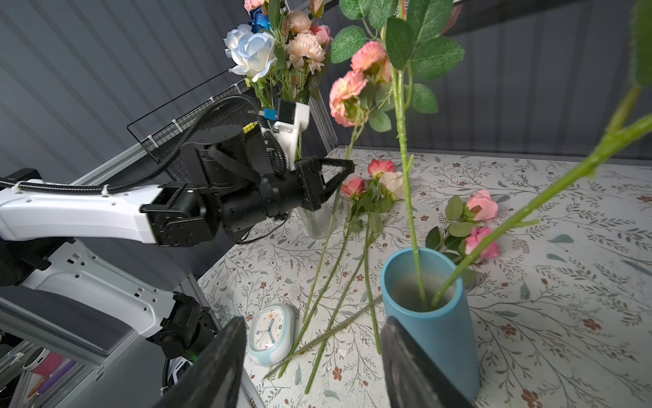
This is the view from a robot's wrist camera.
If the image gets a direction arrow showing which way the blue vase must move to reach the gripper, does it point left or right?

Left

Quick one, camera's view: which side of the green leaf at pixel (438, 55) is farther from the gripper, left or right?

Right

